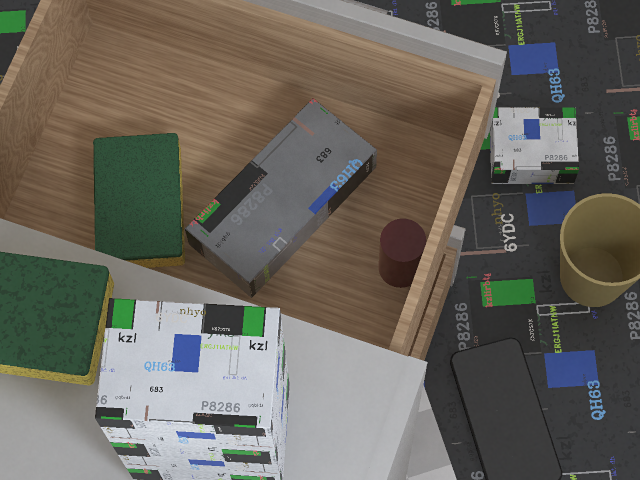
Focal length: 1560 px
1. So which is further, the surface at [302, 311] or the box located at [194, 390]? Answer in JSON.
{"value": "surface at [302, 311]"}
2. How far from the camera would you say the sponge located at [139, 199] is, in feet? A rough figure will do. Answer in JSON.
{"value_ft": 4}
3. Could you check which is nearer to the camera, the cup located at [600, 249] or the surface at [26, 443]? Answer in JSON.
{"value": "surface at [26, 443]"}
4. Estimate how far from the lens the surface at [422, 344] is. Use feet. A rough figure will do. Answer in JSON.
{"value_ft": 4}
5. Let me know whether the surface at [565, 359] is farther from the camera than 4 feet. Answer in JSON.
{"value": true}
